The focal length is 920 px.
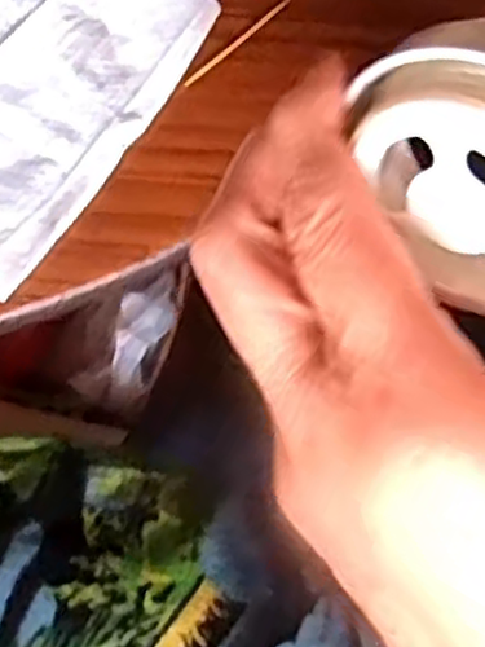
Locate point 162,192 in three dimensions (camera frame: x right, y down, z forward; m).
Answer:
(-0.031, -0.050, 0.347)

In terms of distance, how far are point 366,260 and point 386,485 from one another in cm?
4.2

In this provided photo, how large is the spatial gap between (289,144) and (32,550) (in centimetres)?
43.8

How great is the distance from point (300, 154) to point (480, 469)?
0.07 m

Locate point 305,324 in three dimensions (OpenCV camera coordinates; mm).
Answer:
(13, -1, 198)

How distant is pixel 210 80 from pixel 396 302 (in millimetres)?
201

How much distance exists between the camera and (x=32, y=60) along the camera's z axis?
1.152 feet

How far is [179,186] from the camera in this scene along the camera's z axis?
0.35 metres

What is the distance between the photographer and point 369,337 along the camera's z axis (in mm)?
182

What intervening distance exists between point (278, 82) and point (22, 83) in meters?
0.10

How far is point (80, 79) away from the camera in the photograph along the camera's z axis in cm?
35.4

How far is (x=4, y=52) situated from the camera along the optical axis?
1.149 feet

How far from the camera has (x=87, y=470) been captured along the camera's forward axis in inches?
24.10

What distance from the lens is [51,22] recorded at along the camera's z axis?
35.5cm

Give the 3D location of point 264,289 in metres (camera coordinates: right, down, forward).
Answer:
(0.004, -0.008, 0.201)

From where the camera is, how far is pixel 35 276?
1.112 feet

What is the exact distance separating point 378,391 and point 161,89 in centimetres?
20.6

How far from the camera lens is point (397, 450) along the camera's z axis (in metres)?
0.18
